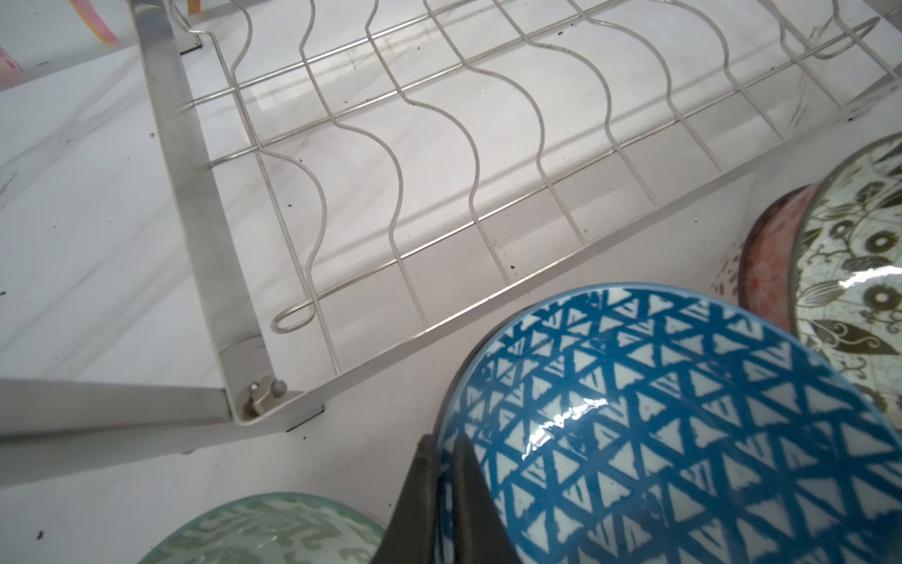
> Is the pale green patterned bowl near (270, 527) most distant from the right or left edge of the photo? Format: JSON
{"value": "right"}
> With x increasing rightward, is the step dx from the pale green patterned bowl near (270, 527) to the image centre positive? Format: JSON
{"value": "yes"}
